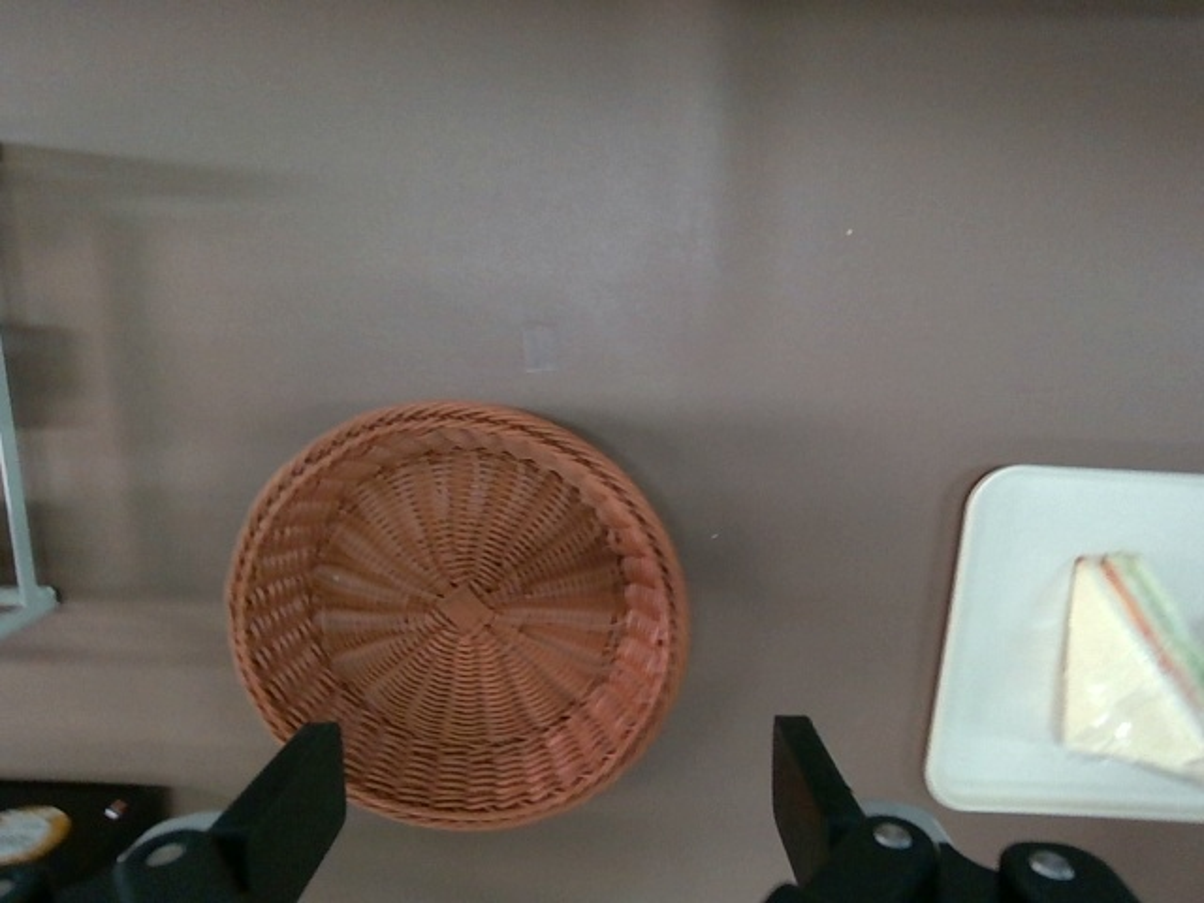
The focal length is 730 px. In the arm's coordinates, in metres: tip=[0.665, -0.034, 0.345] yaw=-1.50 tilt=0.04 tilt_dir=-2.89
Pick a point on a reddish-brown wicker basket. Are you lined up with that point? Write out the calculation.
Reddish-brown wicker basket: at (458, 587)
Going straight down, the gripper lands at: (581, 452)
Offset right in the image ≈ -0.090 m
Offset up in the image ≈ -0.103 m
Image right, in the arm's axes = (cos(yaw), sin(yaw)) = (cos(-1.50), sin(-1.50)) = (0.071, -0.997)
Image up, in the arm's axes = (-sin(yaw), cos(yaw)) = (0.997, 0.071)
Move = offset right * image right + offset up * image up = -0.090 * (0.071, -0.997) + (-0.103) * (0.997, 0.071) = (-0.109, 0.082) m
Target = tip + move = (0.665, -0.034) + (-0.109, 0.082) = (0.556, 0.048) m
Length of the move = sqrt((-0.109)^2 + 0.082^2) = 0.136 m
Lined up (within 0.02 m)? 0.136 >= 0.02, so no
